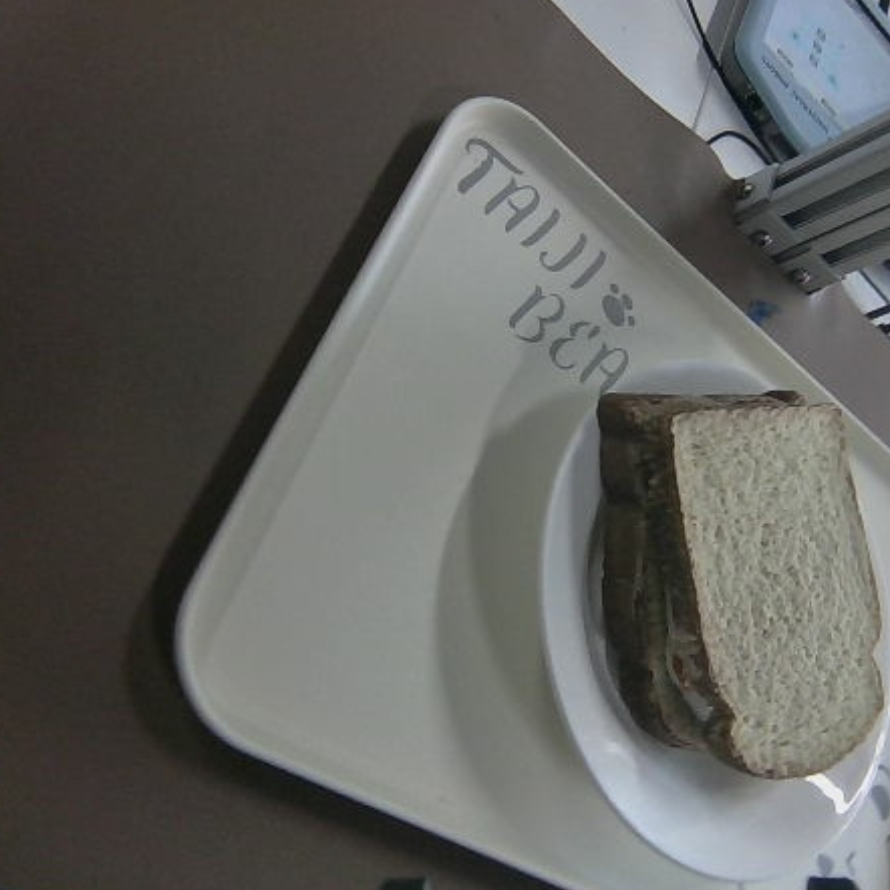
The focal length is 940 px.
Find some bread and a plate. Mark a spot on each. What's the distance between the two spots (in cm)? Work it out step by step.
Bread: at (776, 597), depth ~ 34.5 cm
Plate: at (713, 814), depth ~ 36.8 cm
Gap in the image plane ~ 9.2 cm
Depth gap = 36.8 - 34.5 = 2.3 cm
Total distance = sqrt(gap in the image plane**2 + depth gap**2) = sqrt(9.2**2 + 2.3**2) = 9.5 cm
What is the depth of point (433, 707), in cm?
31.3
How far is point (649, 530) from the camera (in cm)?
33.4
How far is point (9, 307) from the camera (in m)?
0.259
